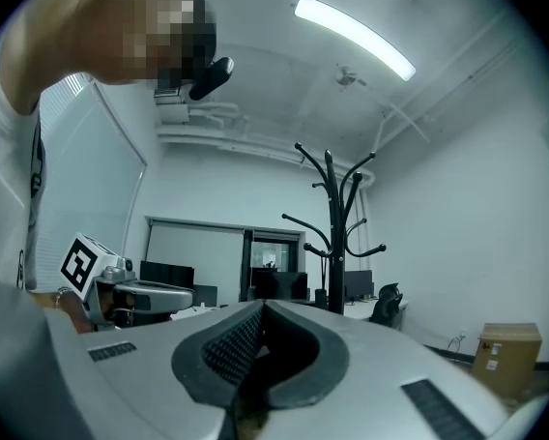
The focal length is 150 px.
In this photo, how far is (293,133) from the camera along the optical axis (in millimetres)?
2496

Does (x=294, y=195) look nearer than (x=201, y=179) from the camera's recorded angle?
No

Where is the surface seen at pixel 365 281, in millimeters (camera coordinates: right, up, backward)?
(1469, -969, -2039)

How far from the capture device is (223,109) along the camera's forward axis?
5.672 feet

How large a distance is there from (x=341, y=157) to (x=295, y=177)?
4.061 ft

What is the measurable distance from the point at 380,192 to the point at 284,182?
1.82m

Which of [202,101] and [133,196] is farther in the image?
[202,101]

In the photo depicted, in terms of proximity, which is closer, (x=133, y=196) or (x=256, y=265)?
(x=133, y=196)

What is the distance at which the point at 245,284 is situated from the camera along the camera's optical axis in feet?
6.22

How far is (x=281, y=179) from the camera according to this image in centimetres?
227.7

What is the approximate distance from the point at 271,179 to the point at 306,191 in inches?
24.44

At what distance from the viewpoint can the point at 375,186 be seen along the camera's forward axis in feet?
8.30

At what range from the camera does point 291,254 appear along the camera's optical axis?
233.7 cm

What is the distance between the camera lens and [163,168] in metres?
1.80

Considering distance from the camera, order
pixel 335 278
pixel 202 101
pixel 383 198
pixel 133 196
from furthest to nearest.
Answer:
pixel 383 198 > pixel 202 101 > pixel 133 196 > pixel 335 278

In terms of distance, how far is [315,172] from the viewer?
253.3cm

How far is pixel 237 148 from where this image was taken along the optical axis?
1.90 m

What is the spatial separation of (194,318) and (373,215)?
3.14 meters

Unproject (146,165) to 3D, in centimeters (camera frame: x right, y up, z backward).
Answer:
(-165.7, 73.0, -145.3)

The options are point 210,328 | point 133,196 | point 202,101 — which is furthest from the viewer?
point 202,101

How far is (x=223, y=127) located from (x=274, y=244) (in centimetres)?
185.6

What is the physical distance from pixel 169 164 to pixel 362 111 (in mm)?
3268

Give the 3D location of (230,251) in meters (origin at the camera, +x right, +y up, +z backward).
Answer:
(-0.596, -0.435, -1.899)
